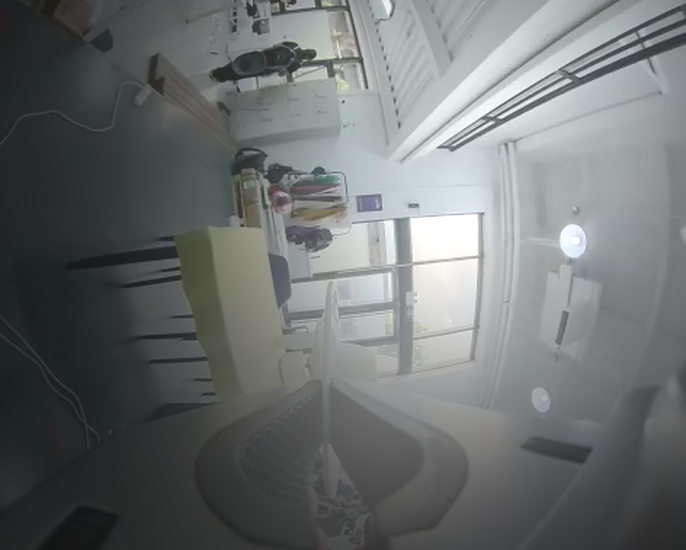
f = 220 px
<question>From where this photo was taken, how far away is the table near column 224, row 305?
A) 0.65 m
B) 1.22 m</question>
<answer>A)</answer>
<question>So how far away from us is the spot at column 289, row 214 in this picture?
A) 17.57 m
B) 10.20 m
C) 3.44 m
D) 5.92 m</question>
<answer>C)</answer>
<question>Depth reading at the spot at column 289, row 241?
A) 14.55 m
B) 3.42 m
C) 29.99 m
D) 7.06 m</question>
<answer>B)</answer>
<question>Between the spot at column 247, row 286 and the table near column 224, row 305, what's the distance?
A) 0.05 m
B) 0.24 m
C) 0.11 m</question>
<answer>B)</answer>
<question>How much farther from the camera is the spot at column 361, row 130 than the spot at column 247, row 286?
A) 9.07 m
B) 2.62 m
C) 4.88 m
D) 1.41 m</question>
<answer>B)</answer>
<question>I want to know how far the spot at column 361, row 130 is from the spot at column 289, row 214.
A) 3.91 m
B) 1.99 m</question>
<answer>B)</answer>
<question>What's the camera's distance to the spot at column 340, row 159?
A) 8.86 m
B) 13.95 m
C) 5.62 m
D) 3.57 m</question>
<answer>D)</answer>
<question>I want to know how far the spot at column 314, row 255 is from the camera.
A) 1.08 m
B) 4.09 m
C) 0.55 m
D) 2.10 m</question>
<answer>B)</answer>
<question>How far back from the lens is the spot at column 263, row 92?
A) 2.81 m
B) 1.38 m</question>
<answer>A)</answer>
